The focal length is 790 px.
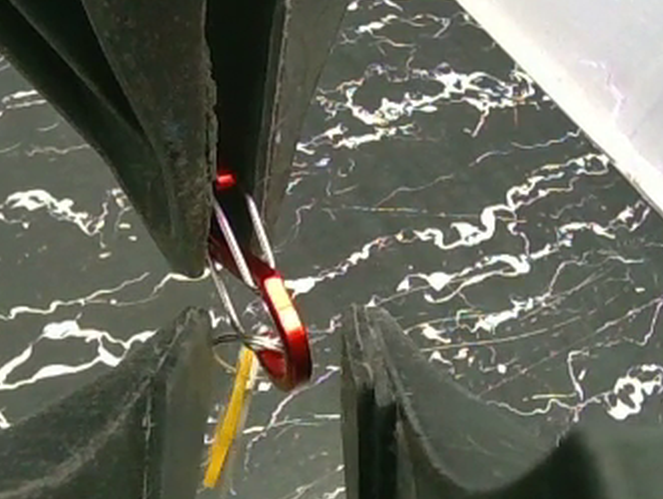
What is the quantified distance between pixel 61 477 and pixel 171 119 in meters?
0.064

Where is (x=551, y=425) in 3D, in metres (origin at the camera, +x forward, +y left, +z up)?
(0.543, -0.150, -0.120)

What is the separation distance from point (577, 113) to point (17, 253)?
0.531 metres

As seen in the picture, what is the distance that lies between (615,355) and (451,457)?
563 millimetres

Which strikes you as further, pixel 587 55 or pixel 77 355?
pixel 587 55

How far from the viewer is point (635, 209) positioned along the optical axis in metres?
0.706

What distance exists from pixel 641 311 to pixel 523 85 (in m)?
0.261

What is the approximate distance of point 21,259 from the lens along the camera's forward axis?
508 millimetres

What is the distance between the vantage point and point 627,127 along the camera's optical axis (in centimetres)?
74.8

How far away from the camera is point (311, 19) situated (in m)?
0.119

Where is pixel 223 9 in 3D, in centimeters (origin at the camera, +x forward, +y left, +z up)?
(12.1, 1.7, 3.7)

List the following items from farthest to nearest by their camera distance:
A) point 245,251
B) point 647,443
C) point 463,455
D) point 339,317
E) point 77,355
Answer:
1. point 339,317
2. point 77,355
3. point 245,251
4. point 463,455
5. point 647,443

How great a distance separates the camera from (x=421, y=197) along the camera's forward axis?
64.0 cm

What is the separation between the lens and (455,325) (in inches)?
22.50

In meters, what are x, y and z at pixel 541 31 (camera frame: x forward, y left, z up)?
(0.795, -0.213, 0.221)

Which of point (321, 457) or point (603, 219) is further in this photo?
point (603, 219)

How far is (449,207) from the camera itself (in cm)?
64.3

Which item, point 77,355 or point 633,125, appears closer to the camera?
point 77,355

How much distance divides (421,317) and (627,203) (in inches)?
10.31

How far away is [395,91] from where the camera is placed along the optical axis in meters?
0.714

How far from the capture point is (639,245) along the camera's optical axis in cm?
67.9

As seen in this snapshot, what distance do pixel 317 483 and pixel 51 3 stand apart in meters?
0.395

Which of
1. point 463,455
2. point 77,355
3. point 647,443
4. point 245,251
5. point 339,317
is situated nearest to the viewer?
point 647,443
